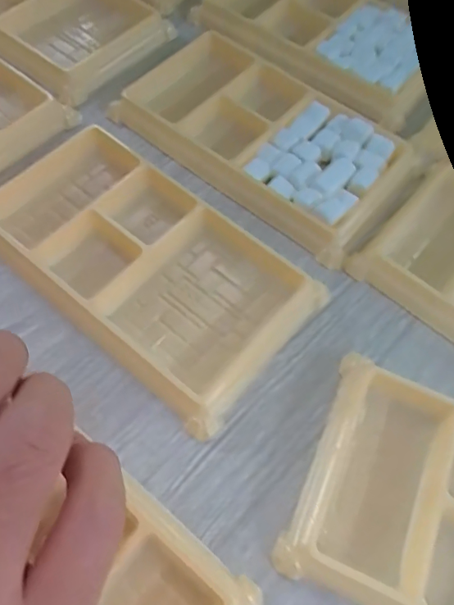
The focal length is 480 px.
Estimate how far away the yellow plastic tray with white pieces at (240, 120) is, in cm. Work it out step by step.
Endpoints: (161, 62), (388, 216)
Real span ~ 13.0 cm
Span in pixels = sqrt((388 - 161)**2 + (216 - 62)**2) = 274 px
Distance = focal length * real span / span in pixels = 480 * 13.0 / 274 = 22.8 cm
